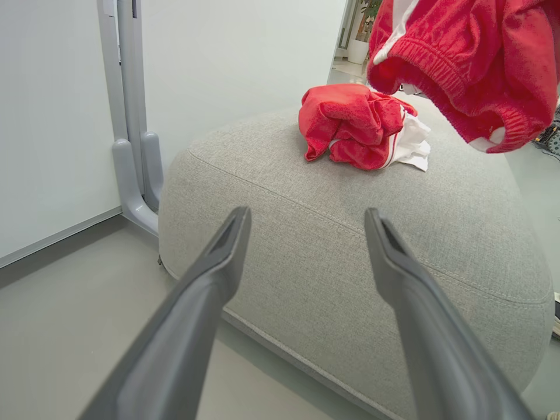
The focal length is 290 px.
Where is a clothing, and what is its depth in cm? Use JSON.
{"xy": [357, 121], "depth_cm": 34.0}
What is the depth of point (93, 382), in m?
0.405
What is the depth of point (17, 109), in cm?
40.7
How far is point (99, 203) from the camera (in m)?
0.589
